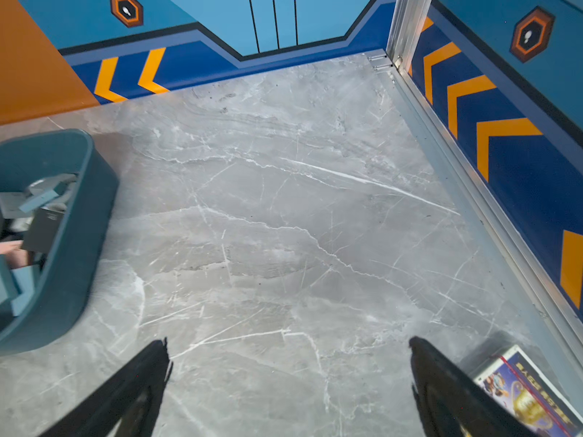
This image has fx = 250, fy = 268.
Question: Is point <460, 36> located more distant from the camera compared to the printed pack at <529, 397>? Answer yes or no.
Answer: Yes

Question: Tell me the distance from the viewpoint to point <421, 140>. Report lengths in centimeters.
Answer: 34.6 centimeters

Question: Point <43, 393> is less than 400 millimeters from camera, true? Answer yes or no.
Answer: Yes

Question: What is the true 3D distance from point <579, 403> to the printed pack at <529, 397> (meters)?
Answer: 0.059 meters

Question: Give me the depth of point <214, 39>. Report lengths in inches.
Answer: 16.6 inches

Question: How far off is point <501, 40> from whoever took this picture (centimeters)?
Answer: 29.7 centimeters

